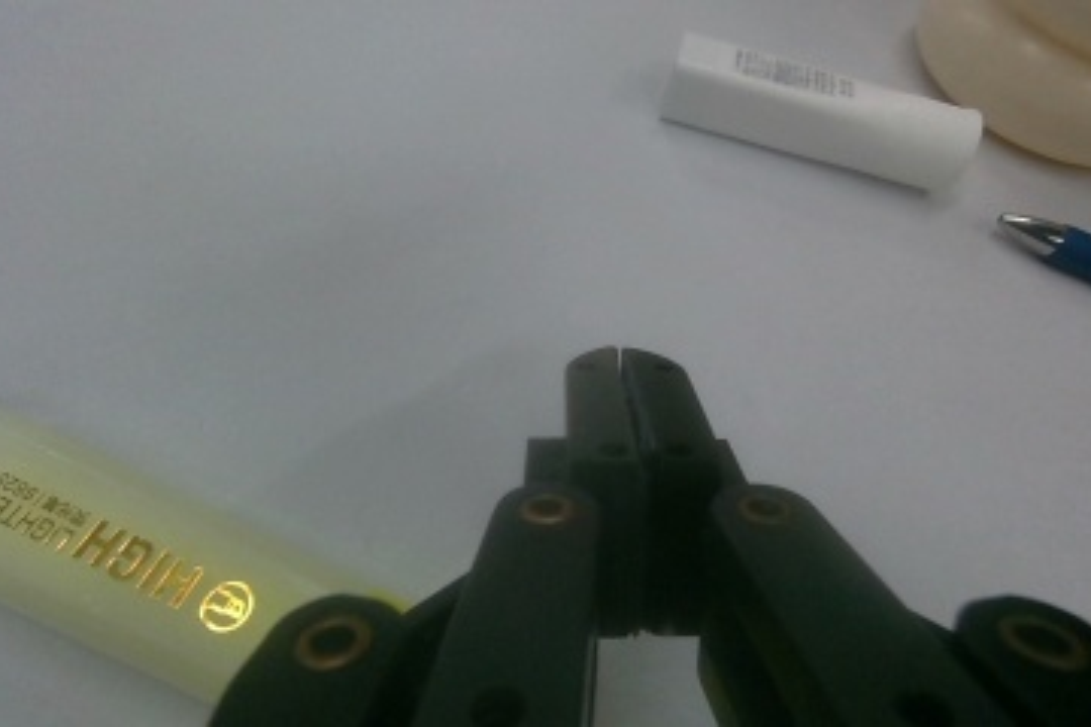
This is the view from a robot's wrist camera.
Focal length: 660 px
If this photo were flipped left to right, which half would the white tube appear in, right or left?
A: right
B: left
B
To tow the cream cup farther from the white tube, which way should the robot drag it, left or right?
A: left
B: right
B
